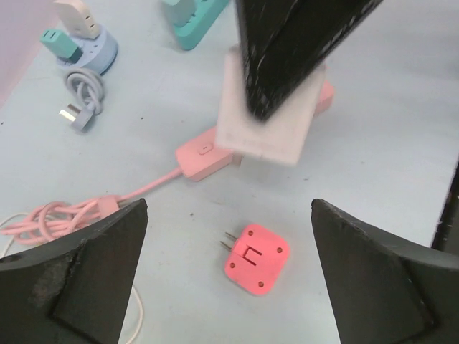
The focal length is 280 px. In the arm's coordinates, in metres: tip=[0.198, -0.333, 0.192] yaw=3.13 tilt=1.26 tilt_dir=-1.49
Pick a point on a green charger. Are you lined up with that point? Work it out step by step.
Green charger: pixel (53, 39)
Spot straight below the gripper: (272, 243)
Gap right in the image ~ -0.302 m
Gap up in the image ~ 0.304 m
Image right, in the arm's axes = (cos(yaw), sin(yaw)) = (cos(3.13), sin(3.13)) = (-1.000, 0.012)
Image up, in the arm's axes = (-sin(yaw), cos(yaw)) = (-0.012, -1.000)
Move = gap right * image right + gap up * image up = -0.302 * (-1.000, 0.012) + 0.304 * (-0.012, -1.000) = (0.298, -0.308) m
Goal = tip + move = (0.198, -0.333) + (0.298, -0.308) = (0.496, -0.641) m
Length of the move = sqrt(0.298**2 + (-0.308)**2) = 0.429 m
Lined up (within 0.02 m)? 0.429 >= 0.02, so no
